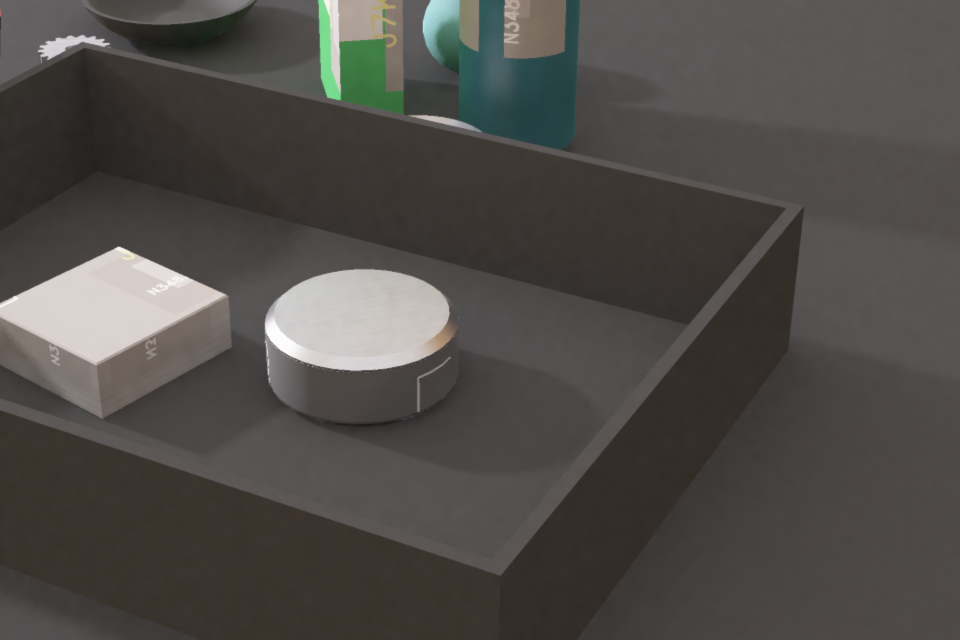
**Question:** Please report the distance between the lens and the box located at (x=112, y=330).
a) 52.9 centimeters
b) 81.2 centimeters
c) 34.5 centimeters
**Answer:** b

**Question:** How far is the can located at (x=362, y=347) from where the picture was taken?
a) 20.7 centimeters
b) 79.0 centimeters
c) 32.3 centimeters
d) 50.5 centimeters
**Answer:** b

**Question:** Depth of pixel (x=554, y=414) from the viewer?
a) 81.0 centimeters
b) 175.8 centimeters
c) 119.3 centimeters
**Answer:** a

**Question:** Which one's further back, pixel (x=657, y=582) or pixel (x=37, y=131)?
a) pixel (x=37, y=131)
b) pixel (x=657, y=582)
**Answer:** a

**Question:** Given pixel (x=376, y=238) and pixel (x=74, y=1), return the one closer to the camera.
a) pixel (x=74, y=1)
b) pixel (x=376, y=238)
**Answer:** b

**Question:** How far back from the lens is pixel (x=570, y=447)?
a) 78.8 centimeters
b) 39.2 centimeters
c) 158.6 centimeters
**Answer:** a

